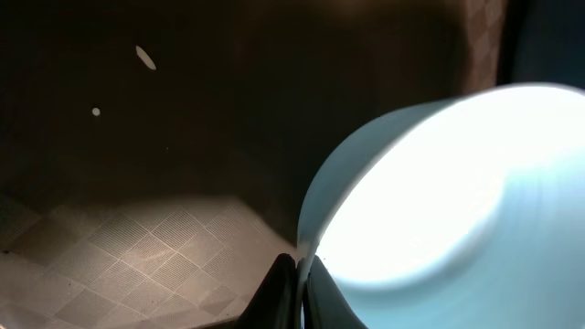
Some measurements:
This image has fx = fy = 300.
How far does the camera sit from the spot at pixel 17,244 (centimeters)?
Close to 7.8 centimeters.
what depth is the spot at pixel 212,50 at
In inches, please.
It's 3.4 inches away.
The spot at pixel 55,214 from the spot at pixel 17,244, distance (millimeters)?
~11 millimeters
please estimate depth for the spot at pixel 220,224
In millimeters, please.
About 108 millimeters from the camera.
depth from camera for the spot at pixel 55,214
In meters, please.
The camera is 0.081 meters from the spot at pixel 55,214.
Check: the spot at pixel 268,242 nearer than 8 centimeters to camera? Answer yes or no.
No
